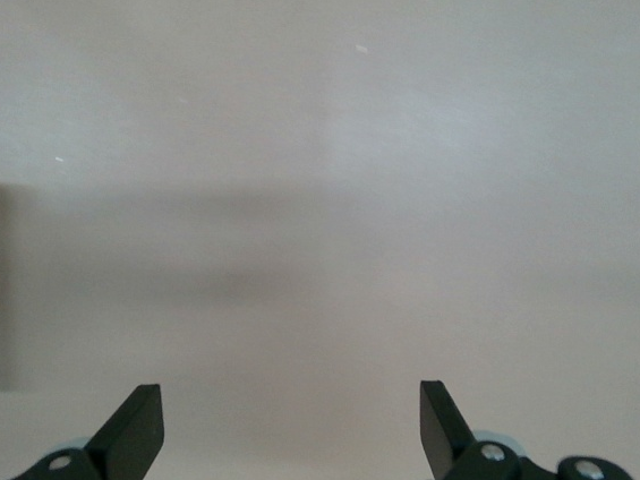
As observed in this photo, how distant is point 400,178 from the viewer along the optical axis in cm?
47.2

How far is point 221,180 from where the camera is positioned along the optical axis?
481 mm

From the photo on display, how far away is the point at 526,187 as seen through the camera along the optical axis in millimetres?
468

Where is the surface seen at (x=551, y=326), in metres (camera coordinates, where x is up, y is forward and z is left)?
(-0.098, 0.495, -0.262)

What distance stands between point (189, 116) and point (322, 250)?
0.205 meters

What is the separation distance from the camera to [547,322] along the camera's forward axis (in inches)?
19.46

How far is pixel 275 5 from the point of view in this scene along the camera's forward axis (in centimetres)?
44.4

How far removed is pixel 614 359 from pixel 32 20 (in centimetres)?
74.3

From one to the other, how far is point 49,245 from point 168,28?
11.02 inches

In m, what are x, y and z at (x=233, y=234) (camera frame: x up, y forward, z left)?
(0.006, 0.492, 0.096)

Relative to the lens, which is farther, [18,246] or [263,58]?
[18,246]

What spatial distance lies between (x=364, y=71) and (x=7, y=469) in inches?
25.69

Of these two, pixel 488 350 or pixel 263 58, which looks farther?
pixel 488 350

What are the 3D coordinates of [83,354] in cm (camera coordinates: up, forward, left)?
(-13.9, 52.9, 28.6)

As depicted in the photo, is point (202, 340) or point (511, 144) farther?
point (202, 340)

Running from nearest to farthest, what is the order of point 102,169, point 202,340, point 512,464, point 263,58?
point 512,464 → point 263,58 → point 102,169 → point 202,340

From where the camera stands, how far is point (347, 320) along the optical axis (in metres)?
0.505

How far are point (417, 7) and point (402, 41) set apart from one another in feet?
0.118

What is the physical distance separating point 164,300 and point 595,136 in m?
0.506

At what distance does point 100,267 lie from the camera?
50.7cm

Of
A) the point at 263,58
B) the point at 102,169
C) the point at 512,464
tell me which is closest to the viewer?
the point at 512,464

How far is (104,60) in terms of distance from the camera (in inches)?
18.21

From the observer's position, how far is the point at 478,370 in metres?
0.509
